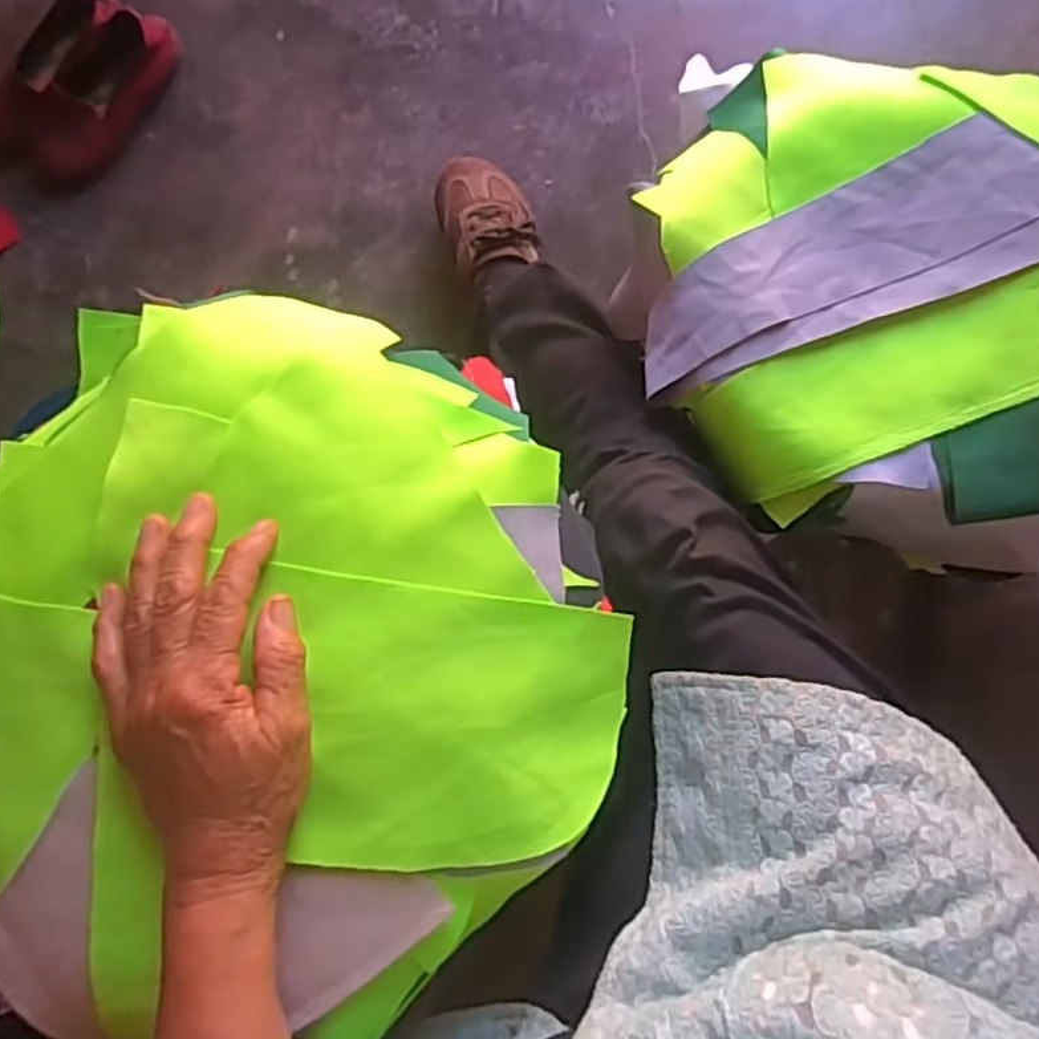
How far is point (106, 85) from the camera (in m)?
0.926
